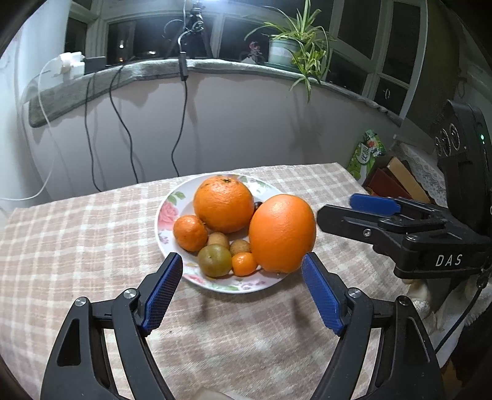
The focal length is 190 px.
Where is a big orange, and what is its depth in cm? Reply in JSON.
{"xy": [282, 227], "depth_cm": 15.7}
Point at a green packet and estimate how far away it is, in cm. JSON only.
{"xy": [369, 149], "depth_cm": 64.6}
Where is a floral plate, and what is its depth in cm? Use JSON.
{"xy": [176, 204], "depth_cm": 23.6}
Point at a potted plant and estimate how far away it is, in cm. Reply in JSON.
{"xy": [299, 53], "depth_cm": 33.6}
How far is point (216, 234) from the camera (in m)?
0.204
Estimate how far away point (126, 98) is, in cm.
31.6
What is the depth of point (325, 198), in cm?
33.6
